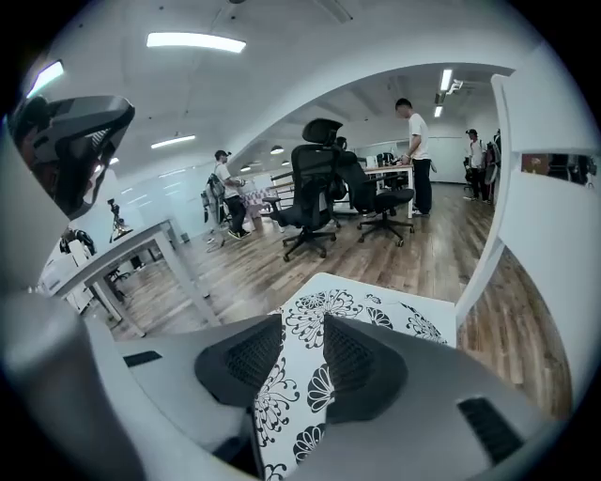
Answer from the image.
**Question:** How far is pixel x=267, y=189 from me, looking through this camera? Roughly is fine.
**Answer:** 2.03 metres.

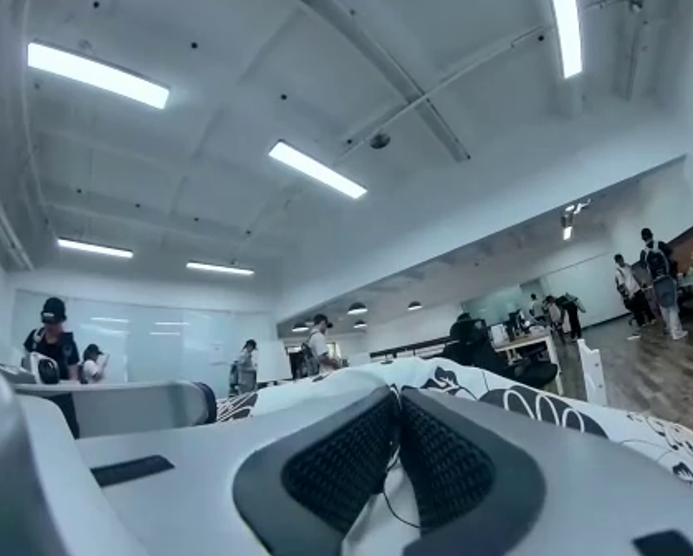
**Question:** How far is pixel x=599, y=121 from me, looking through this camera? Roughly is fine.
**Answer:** 1.73 metres.

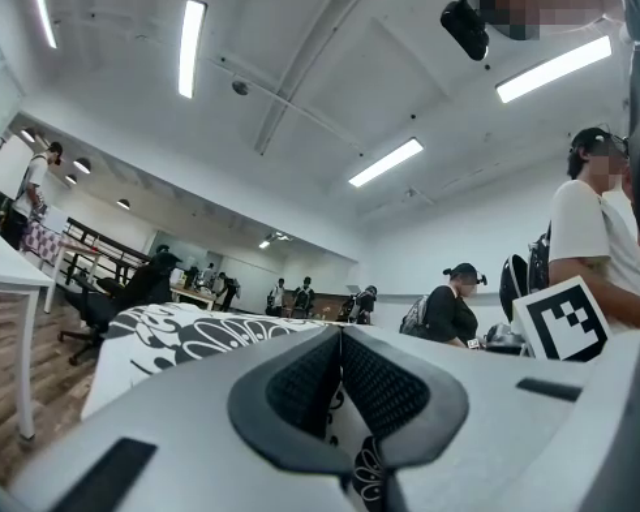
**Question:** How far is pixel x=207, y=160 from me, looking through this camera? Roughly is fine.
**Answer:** 2.88 metres.

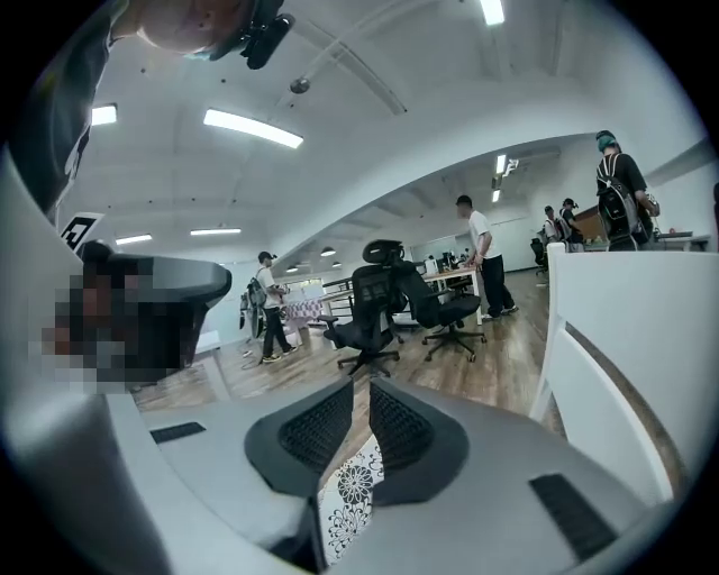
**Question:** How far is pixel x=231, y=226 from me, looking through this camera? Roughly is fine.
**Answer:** 4.39 metres.

